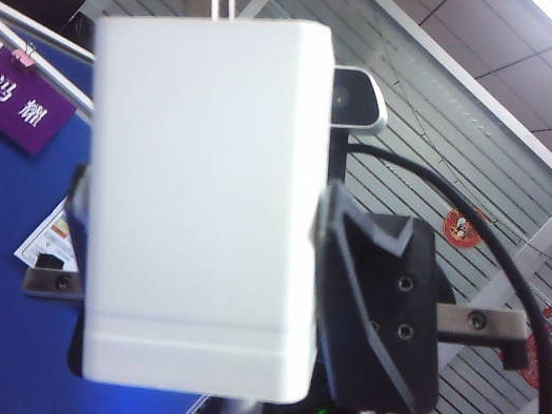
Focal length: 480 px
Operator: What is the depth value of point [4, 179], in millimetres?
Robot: 500 millimetres.
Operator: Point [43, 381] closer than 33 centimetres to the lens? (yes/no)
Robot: No.
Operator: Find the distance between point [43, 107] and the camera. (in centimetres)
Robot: 49.1 centimetres.
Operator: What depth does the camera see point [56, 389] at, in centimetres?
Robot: 54.5 centimetres.
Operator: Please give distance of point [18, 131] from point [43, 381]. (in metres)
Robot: 0.275 metres.
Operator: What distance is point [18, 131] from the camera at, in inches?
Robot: 19.3 inches.
